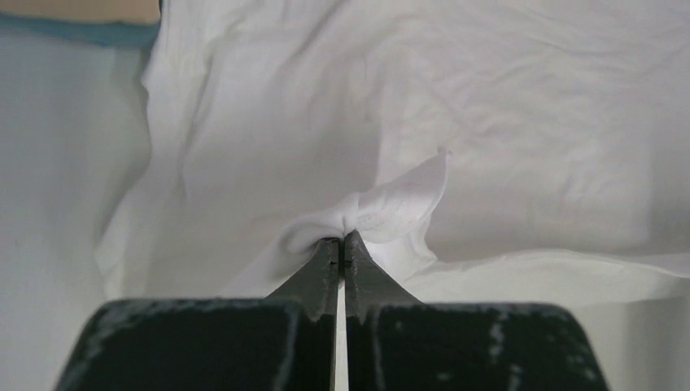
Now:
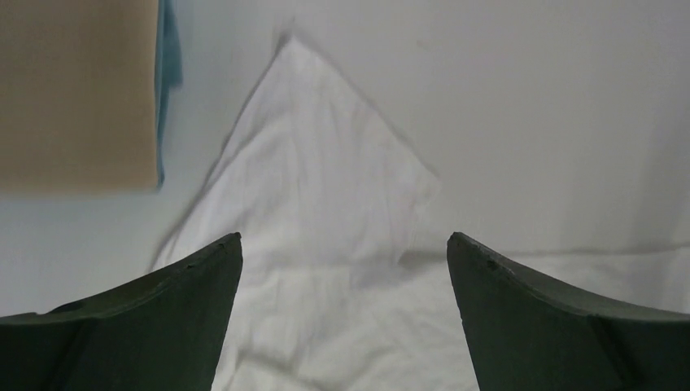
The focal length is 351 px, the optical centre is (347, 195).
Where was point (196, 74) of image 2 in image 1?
out of view
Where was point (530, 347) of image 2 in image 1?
on the gripper
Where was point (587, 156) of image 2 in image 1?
[569, 46]
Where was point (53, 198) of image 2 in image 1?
[49, 72]
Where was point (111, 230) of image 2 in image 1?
[109, 107]
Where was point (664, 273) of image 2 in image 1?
[662, 162]
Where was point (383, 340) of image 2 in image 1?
hidden
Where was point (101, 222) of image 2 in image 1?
[99, 99]
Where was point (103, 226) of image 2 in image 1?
[101, 102]
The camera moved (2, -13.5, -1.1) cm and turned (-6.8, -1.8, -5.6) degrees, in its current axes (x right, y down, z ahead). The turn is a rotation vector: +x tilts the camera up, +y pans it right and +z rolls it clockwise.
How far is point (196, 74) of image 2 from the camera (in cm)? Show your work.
In image 1: out of view, so can't triangulate
Depth by eye ≈ 25.8 cm
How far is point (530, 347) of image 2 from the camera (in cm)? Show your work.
In image 1: it moves with the camera, so can't triangulate
Depth by eye ≈ 8.1 cm
